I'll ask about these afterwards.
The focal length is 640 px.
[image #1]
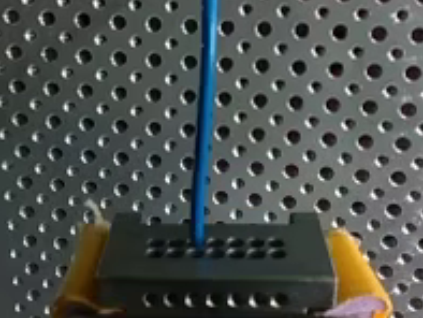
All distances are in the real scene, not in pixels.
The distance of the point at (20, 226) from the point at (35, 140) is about 6 cm.
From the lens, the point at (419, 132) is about 36 cm away.
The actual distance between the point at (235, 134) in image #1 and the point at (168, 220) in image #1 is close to 7 cm.
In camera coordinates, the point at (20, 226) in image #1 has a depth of 41 cm.
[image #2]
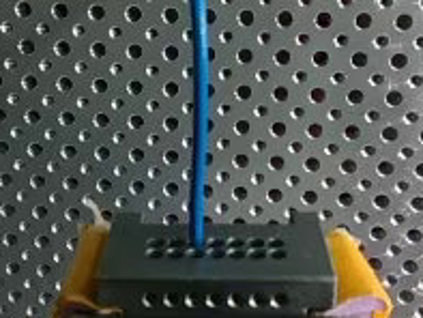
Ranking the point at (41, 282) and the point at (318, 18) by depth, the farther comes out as the point at (41, 282).
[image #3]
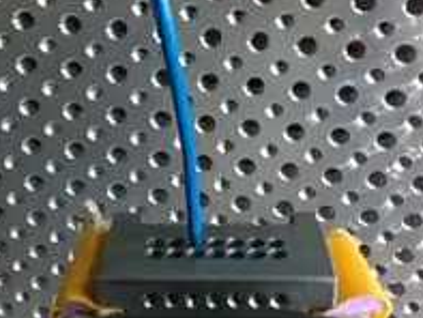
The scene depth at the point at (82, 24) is 27 cm.
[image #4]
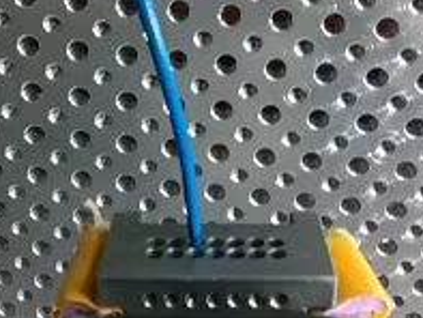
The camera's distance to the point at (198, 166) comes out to 28 cm.
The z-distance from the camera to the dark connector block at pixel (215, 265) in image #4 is 11 cm.
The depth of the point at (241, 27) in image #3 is 27 cm.
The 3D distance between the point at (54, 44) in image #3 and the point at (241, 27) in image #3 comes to 8 cm.
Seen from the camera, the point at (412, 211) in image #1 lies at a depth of 37 cm.
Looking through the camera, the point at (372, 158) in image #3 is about 29 cm away.
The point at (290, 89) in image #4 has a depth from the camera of 26 cm.
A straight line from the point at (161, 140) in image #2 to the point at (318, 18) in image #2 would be 11 cm long.
